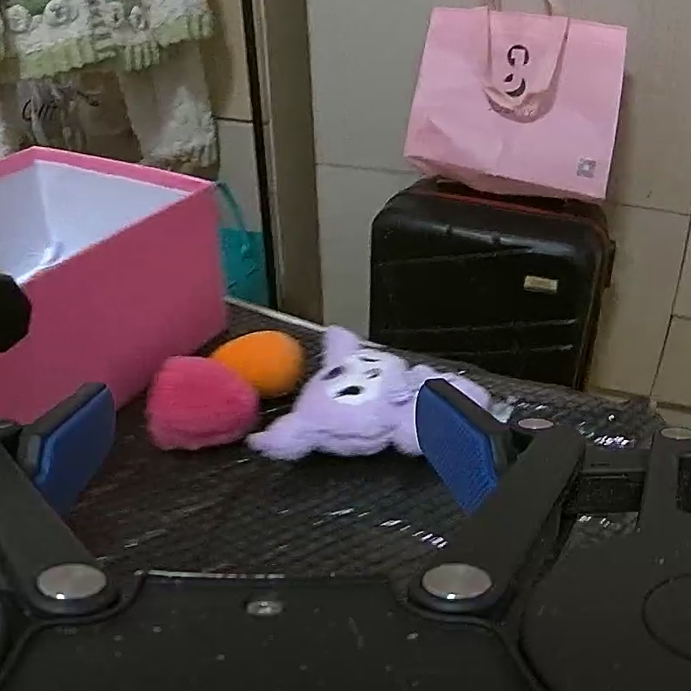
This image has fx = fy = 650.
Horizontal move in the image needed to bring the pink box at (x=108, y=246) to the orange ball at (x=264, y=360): right.
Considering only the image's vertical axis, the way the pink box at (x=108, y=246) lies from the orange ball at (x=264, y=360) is up.
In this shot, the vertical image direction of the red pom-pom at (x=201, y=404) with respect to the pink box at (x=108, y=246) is down.
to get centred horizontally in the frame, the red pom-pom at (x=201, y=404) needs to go right.
